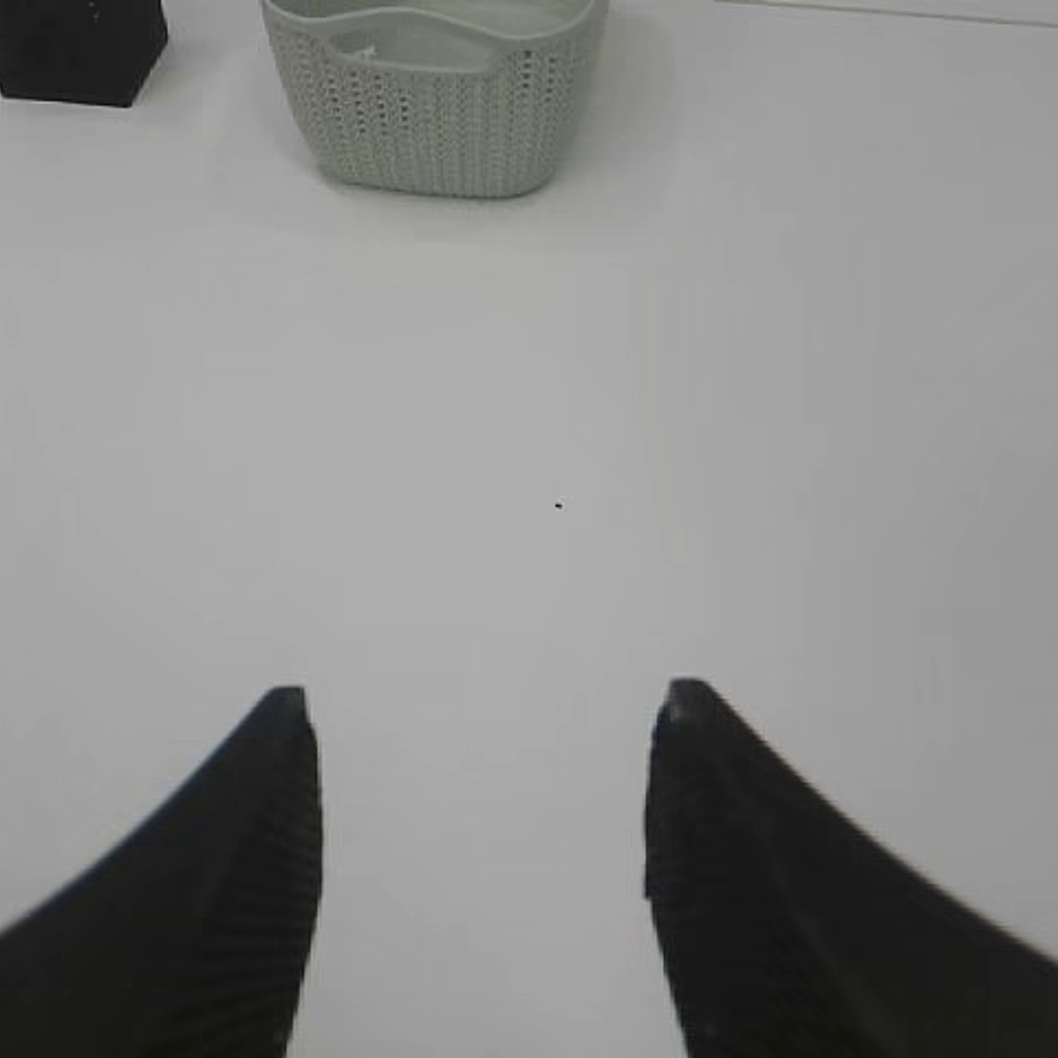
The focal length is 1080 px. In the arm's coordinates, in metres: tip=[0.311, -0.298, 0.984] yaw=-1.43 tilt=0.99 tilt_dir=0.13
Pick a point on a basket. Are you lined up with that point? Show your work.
Basket: at (430, 89)
Going straight down, the gripper lands at: (455, 1001)
Error right in the picture: about -0.008 m
Error up in the picture: about 0.354 m
Picture right, in the arm's axes = (cos(yaw), sin(yaw)) = (cos(-1.43), sin(-1.43)) = (0.140, -0.990)
Picture up, in the arm's axes = (-sin(yaw), cos(yaw)) = (0.990, 0.140)
Move = error right * picture right + error up * picture up = -0.008 * (0.140, -0.990) + 0.354 * (0.990, 0.140) = (0.349, 0.057) m
Target = tip + move = (0.311, -0.298) + (0.349, 0.057) = (0.660, -0.241) m
Length of the move = sqrt(0.349^2 + 0.057^2) = 0.354 m
Lined up (within 0.02 m)? 0.354 >= 0.02, so no
